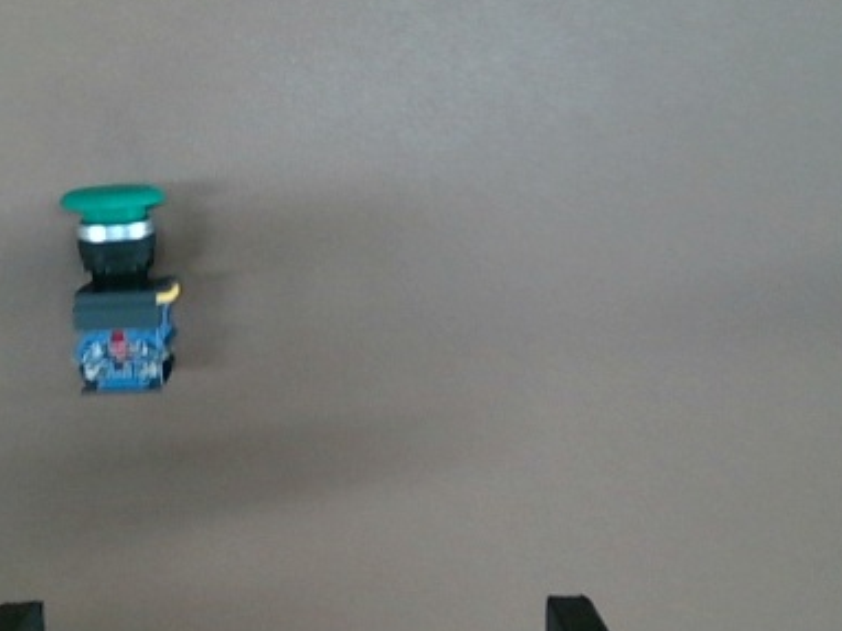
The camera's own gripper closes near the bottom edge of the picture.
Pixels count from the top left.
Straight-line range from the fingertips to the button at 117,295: 194 millimetres.
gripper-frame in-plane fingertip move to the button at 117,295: 78 millimetres left, 44 millimetres up.
